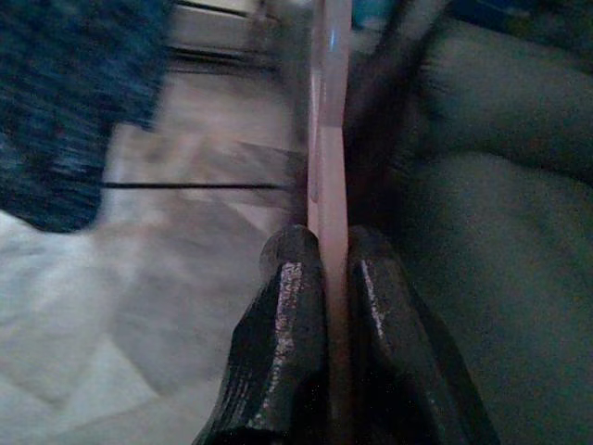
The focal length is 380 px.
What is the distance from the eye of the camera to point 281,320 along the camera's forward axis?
2.36 inches

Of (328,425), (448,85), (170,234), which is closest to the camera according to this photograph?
(328,425)

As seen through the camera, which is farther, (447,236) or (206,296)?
(206,296)

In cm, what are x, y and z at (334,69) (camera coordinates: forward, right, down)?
(9.0, 0.9, -3.6)

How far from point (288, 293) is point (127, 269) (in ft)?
2.831

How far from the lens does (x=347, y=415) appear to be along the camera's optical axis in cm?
6.5

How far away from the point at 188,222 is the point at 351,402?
912 mm

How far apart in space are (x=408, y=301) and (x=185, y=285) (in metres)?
0.818

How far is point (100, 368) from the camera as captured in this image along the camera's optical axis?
2.197ft

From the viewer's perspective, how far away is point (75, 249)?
83.7 cm

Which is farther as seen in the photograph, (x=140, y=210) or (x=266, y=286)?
(x=140, y=210)

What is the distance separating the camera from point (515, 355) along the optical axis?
416mm

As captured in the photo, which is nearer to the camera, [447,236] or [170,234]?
[447,236]

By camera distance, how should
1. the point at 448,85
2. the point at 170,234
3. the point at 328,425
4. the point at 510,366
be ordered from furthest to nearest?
the point at 170,234
the point at 448,85
the point at 510,366
the point at 328,425

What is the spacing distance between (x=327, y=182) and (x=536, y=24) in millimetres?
1160

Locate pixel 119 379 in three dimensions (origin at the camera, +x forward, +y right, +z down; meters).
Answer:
(0.661, -0.314, 0.285)

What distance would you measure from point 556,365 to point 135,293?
74.2 centimetres

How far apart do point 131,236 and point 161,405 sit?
401mm

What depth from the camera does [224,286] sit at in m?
0.839

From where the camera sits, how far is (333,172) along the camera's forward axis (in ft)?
0.294

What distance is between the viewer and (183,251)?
0.878 metres

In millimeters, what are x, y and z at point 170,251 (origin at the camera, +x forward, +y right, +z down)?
(874, -295, 77)

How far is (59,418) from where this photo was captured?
1.971 feet
